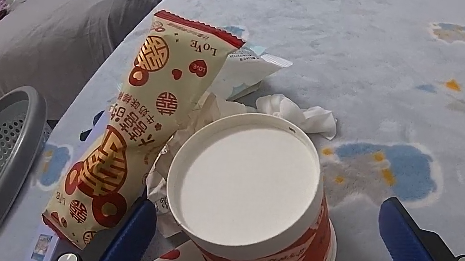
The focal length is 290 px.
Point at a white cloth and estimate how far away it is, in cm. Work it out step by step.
Location: (315, 119)
Opposite edges: (256, 101), (335, 127)
Span in pixels = sqrt((335 - 256)^2 + (127 - 101)^2) = 83 px
Real span: about 5.8 cm
Distance = focal length * real span / span in pixels = 290 * 5.8 / 83 = 20.3 cm
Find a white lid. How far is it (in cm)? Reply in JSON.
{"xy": [245, 178], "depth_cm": 9.5}
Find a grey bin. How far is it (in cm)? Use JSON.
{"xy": [20, 108], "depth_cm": 31.7}
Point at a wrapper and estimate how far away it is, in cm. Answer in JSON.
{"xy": [180, 56], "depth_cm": 11.3}
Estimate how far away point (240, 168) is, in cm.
9.8
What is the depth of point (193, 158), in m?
0.103
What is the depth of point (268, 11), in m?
0.341
